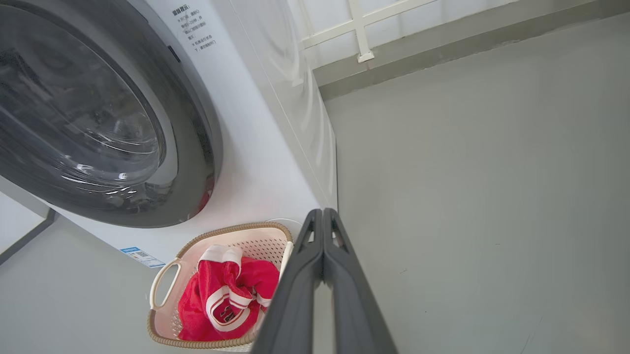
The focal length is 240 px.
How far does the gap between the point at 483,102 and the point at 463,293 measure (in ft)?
2.171

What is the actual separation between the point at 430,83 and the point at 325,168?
69.1 cm

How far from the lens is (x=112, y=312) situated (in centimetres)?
73.3

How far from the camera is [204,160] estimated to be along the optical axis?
371mm

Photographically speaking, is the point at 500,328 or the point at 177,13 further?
the point at 500,328

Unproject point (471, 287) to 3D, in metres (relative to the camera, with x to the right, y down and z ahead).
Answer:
(0.288, 0.165, 0.438)

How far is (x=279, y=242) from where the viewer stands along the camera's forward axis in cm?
53.9

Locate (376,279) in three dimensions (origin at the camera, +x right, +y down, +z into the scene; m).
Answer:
(0.131, 0.173, 0.513)

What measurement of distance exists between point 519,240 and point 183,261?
724 mm

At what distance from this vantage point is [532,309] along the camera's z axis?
383 millimetres

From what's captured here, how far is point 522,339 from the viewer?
0.363 m

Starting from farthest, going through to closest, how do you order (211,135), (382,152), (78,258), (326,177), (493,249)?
(78,258)
(382,152)
(326,177)
(493,249)
(211,135)

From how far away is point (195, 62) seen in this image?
0.307m

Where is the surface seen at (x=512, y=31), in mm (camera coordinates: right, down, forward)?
(799, -676, 928)

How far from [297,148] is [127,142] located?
0.331 m

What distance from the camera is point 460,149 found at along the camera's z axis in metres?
0.677

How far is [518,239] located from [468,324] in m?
0.202

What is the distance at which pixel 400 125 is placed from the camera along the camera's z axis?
853 mm

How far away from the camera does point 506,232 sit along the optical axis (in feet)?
1.577

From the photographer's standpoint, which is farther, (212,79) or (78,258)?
(78,258)

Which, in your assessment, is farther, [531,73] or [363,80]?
[363,80]

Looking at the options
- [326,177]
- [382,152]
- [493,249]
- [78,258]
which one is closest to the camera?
[493,249]

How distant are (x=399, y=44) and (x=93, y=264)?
167.0 centimetres
